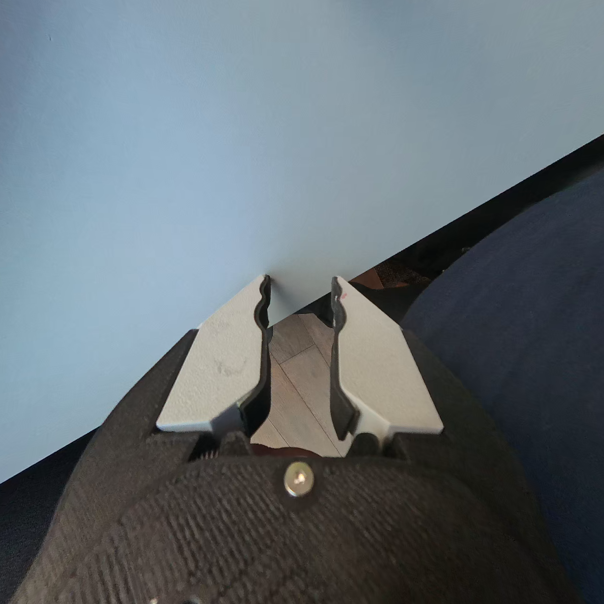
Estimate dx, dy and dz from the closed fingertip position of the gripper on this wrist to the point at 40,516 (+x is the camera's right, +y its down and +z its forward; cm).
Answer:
(-23.3, 20.6, 7.4)

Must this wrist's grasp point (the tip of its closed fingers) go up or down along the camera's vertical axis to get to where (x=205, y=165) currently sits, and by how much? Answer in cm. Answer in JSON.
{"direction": "up", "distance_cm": 5.8}

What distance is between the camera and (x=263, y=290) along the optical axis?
11.9 cm

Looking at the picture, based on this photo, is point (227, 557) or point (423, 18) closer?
point (227, 557)

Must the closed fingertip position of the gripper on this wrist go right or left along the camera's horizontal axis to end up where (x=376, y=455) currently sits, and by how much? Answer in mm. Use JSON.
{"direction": "right", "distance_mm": 17}

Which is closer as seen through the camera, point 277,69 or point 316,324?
point 277,69

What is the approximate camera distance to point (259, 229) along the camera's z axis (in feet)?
0.480

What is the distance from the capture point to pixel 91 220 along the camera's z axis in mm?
135

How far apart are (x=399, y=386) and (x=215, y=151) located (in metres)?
0.141

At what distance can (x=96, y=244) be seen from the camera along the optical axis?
0.138m

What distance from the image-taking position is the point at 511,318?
0.120 m

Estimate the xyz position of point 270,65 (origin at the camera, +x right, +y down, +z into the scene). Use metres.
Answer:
(-0.016, -0.119, 0.127)

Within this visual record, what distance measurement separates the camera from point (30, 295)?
0.139 metres

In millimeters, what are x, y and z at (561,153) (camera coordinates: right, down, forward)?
(160, -92, 156)

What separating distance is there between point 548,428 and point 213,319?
12.8 centimetres

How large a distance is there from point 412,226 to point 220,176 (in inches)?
4.56

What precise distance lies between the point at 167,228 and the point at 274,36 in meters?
0.110

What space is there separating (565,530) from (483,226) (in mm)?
249

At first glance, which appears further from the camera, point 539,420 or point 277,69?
point 277,69

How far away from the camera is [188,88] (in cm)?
12.6

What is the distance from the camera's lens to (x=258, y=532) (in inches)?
1.70

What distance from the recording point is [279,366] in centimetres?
100.1

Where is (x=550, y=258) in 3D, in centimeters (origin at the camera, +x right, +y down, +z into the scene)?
(11.9, -2.1, 12.1)

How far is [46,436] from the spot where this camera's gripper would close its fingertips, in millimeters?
190

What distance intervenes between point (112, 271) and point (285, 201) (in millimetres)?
104

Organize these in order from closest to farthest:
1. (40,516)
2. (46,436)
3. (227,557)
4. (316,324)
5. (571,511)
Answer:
(227,557) < (571,511) < (46,436) < (40,516) < (316,324)

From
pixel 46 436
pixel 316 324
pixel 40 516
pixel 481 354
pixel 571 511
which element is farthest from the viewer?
pixel 316 324
